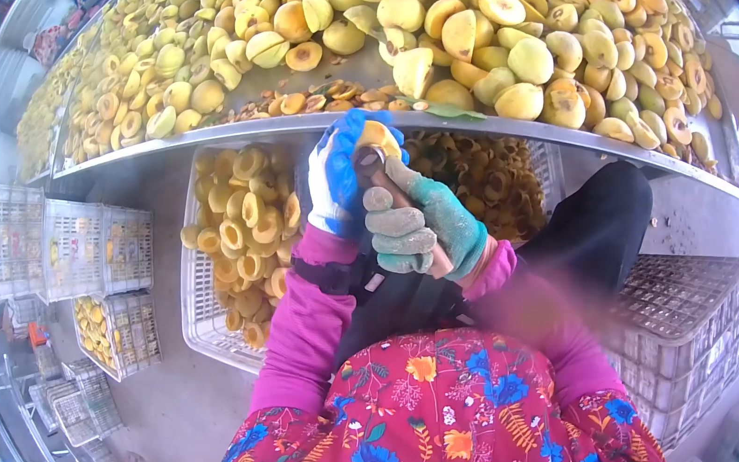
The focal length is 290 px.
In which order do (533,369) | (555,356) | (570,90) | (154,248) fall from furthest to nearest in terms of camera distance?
(154,248)
(570,90)
(555,356)
(533,369)

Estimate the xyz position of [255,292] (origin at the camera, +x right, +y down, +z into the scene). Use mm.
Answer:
(-276, 149, 648)

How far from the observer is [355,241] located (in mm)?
300

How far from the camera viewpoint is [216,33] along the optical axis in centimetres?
39.1

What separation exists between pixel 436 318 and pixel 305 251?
0.625 feet

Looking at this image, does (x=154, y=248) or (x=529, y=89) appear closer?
(x=529, y=89)

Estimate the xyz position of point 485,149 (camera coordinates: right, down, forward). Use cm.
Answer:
(25.7, -18.2, 58.2)

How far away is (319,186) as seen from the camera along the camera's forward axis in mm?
265

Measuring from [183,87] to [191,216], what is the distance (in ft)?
1.050

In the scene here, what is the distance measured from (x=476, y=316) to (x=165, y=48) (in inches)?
31.09

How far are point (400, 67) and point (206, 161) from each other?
536 millimetres

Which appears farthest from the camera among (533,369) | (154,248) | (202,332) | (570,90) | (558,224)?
(154,248)

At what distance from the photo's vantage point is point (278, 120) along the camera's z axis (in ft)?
1.189

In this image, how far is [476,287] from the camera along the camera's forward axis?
271mm

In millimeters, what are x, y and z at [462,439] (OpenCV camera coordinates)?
(69, 153, 162)

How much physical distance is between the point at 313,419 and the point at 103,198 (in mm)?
1599

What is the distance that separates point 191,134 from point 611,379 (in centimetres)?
66.2

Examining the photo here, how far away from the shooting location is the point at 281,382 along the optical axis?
0.877ft

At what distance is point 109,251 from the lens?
28.48 inches

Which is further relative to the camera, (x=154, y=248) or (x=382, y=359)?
(x=154, y=248)

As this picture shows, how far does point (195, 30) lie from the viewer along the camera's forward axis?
0.430 meters

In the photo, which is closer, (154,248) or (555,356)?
(555,356)

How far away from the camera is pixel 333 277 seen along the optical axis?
28.9 centimetres
